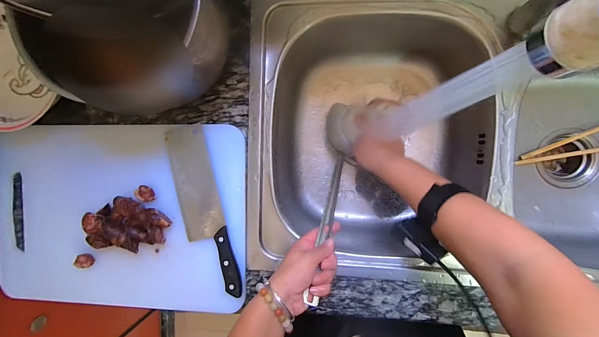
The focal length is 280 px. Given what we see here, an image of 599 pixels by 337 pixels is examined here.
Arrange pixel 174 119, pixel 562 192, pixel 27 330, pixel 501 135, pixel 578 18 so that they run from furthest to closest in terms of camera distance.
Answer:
pixel 27 330 → pixel 562 192 → pixel 174 119 → pixel 501 135 → pixel 578 18

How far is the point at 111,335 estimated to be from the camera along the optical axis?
2.949 ft

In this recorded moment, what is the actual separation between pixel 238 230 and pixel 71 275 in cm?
29.3

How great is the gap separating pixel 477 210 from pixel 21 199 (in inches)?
26.99

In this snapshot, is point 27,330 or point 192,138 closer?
point 192,138

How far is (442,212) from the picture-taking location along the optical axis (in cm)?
32.5

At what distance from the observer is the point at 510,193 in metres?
0.39

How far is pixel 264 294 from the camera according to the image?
33.3 centimetres

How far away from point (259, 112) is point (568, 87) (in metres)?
0.56

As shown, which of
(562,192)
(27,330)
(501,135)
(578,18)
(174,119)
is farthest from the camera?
(27,330)

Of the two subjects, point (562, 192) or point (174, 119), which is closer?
point (174, 119)

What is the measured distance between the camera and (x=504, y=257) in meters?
0.27

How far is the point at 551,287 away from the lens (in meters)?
0.22

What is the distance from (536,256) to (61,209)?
0.66m

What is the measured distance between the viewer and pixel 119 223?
0.42 metres

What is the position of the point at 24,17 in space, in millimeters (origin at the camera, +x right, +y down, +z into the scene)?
(-317, -175, 322)

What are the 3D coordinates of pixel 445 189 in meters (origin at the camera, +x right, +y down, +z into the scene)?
(0.172, 0.025, 0.328)

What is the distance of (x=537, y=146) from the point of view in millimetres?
516

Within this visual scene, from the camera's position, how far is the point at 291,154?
53.8 cm

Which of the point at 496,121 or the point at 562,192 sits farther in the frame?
the point at 562,192

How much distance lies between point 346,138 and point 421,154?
0.15 meters

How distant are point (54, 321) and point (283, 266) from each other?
0.77 m

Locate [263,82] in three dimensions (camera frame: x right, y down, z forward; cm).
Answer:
(-5.4, -13.0, 42.1)
